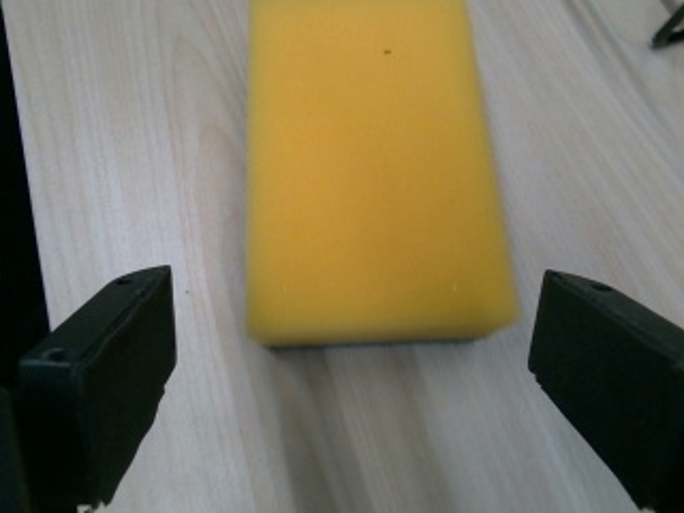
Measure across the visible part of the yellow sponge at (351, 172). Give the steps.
True span ≈ 6.9 cm
Opposite edges: (249, 172), (492, 172)
Span in the image = 492 − 249 = 243 px
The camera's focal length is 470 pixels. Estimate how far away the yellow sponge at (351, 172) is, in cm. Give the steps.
Depth = focal length × true span / span in the image = 470 × 6.9 / 243 = 13.3 cm
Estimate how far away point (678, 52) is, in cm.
17.4
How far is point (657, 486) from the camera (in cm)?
6.6
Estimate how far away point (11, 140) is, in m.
0.291
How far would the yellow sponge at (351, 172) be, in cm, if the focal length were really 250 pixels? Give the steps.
Depth = focal length × true span / span in the image = 250 × 6.9 / 243 = 7.1 cm
